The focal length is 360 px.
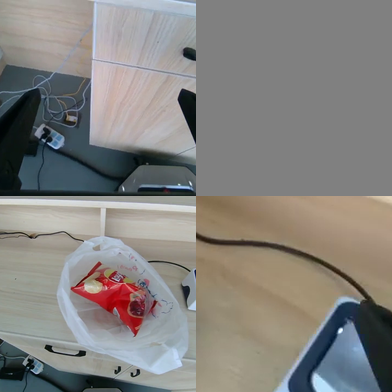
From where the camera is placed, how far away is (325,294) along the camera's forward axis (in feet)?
1.238

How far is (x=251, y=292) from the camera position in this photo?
356 mm

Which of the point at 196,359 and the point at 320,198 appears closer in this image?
the point at 196,359

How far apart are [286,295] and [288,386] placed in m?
0.152

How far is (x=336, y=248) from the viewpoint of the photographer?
433 millimetres

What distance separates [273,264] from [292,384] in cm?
19.1

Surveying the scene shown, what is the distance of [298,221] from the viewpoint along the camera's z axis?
1.489 feet

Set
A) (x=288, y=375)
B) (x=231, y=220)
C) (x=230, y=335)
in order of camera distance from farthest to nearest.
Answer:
(x=231, y=220) > (x=230, y=335) > (x=288, y=375)

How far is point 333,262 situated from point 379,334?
0.304 metres

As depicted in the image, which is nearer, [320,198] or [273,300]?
[273,300]

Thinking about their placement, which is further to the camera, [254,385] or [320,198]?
[320,198]

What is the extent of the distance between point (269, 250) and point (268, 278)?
0.150 feet

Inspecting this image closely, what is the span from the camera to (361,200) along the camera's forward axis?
0.508 meters

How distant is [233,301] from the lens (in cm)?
34.3

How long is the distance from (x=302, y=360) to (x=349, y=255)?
8.48 inches

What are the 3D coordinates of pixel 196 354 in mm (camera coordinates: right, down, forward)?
(-81, 51, 292)

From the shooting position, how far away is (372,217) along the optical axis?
0.486 m

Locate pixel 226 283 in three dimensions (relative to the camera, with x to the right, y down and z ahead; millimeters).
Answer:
(-67, -12, 358)

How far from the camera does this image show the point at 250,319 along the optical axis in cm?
33.3

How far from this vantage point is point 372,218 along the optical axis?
1.593 ft

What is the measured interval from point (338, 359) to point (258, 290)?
5.46 inches

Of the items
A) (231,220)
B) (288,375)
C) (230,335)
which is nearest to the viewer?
(288,375)

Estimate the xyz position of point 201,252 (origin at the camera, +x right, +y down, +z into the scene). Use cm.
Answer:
(-9.9, -4.6, 38.1)
